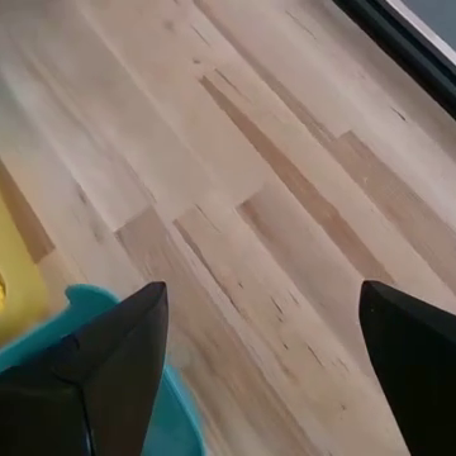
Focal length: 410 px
left or right from the fingertips to the teal bin at column 174, row 438: left
Fingers up or down in cam image for the teal bin at column 174, row 438: down
fingers to the teal bin at column 174, row 438 forward along the gripper's pointing direction (millimetres): 117
